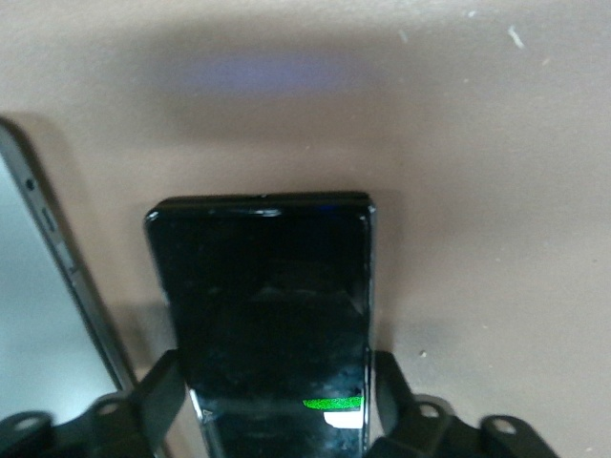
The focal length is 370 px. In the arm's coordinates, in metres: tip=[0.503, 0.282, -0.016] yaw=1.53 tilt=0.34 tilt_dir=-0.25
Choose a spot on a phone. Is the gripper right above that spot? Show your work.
Phone: pixel (265, 276)
Going straight down, the gripper lands at: (283, 364)
Offset right in the picture ≈ 0.000 m
Offset up in the picture ≈ 0.061 m
Picture right, in the arm's axes = (cos(yaw), sin(yaw)) = (cos(1.53), sin(1.53)) = (0.041, 0.999)
Picture up, in the arm's axes = (-sin(yaw), cos(yaw)) = (-0.999, 0.041)
Move = offset right × picture right + offset up × picture up = 0.000 × (0.041, 0.999) + 0.061 × (-0.999, 0.041) = (-0.061, 0.003) m
Goal = tip + move = (0.503, 0.282) + (-0.061, 0.003) = (0.442, 0.285) m
Distance to move = √((-0.061)² + 0.003²) = 0.061 m
Lined up (within 0.02 m)? 0.061 ≥ 0.02, so no
